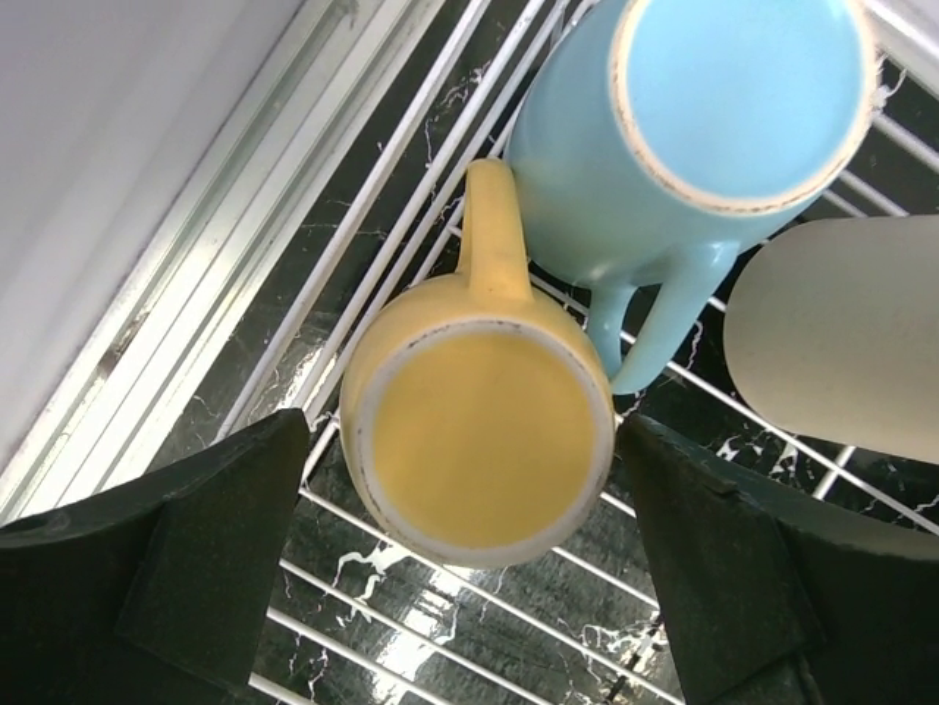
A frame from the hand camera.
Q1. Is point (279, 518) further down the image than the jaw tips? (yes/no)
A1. Yes.

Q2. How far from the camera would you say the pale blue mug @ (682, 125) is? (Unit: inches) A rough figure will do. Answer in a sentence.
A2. The pale blue mug @ (682, 125) lies at roughly 5 in from the camera.

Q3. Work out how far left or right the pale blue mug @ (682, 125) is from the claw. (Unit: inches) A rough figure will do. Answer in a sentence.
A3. The left-right offset of the pale blue mug @ (682, 125) with respect to the end effector is 2 in right.

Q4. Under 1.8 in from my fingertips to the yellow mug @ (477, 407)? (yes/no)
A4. Yes.

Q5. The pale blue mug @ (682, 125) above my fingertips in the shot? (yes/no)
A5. Yes.

